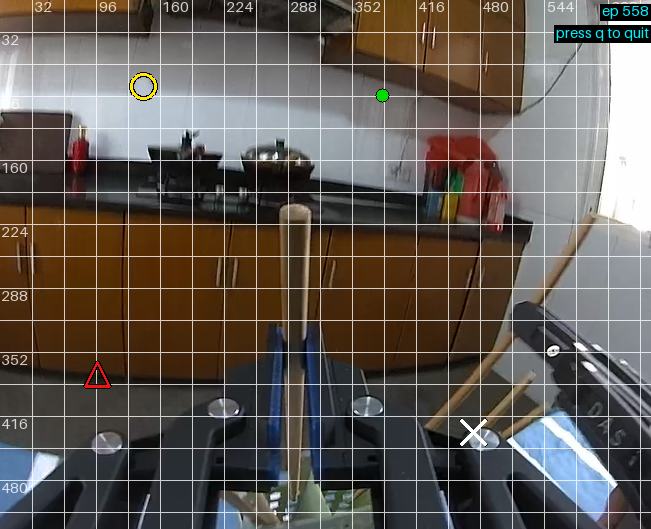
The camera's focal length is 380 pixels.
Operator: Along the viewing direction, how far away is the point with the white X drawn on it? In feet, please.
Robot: Approx. 0.2 feet.
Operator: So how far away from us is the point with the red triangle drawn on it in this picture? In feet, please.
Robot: Approx. 4.1 feet.
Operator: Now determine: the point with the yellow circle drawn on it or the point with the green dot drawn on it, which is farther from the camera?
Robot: The point with the green dot drawn on it.
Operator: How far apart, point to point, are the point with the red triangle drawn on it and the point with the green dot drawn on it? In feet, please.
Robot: Approx. 6.4 feet.
